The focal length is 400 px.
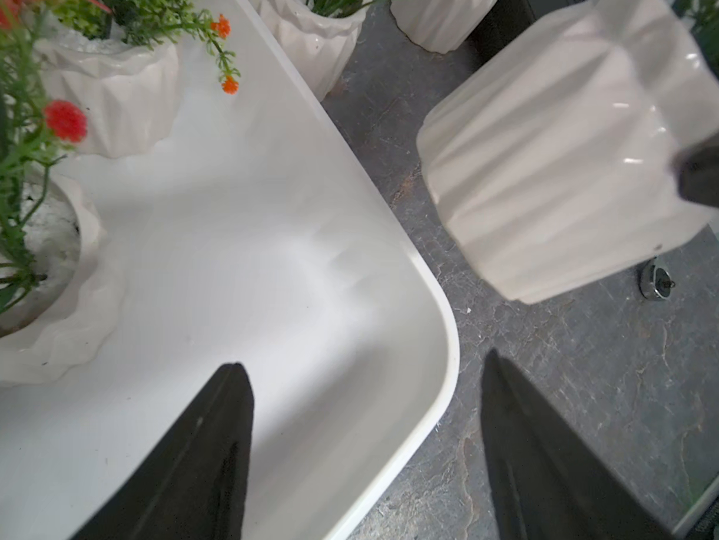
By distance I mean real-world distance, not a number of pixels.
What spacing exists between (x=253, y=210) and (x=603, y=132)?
19.1 cm

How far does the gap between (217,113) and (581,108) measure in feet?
0.69

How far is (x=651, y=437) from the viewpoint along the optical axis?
411mm

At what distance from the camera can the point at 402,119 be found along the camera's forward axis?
365 mm

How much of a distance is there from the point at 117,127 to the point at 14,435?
0.15 metres

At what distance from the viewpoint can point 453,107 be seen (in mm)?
168

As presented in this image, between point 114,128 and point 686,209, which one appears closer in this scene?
point 686,209

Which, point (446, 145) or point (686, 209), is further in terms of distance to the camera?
point (446, 145)

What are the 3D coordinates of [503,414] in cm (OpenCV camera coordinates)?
(2.9, 2.7, 8.7)

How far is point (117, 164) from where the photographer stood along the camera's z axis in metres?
0.23

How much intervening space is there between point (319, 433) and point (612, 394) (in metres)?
0.30

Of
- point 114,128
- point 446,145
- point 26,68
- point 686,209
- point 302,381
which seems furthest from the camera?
point 302,381

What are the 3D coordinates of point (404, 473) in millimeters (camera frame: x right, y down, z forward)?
(29, 132, 287)

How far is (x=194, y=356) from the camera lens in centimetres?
22.6

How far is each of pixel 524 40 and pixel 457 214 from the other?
0.208ft

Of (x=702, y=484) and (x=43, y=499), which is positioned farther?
(x=702, y=484)

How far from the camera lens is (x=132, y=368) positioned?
0.21m

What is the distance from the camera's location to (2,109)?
0.10 meters

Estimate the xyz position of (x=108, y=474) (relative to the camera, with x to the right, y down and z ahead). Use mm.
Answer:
(-126, 95, 185)

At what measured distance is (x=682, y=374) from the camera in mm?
456

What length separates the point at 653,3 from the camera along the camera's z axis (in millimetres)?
128

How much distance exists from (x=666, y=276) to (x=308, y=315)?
0.44 metres

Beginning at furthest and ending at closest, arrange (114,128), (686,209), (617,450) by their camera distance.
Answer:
(617,450), (114,128), (686,209)
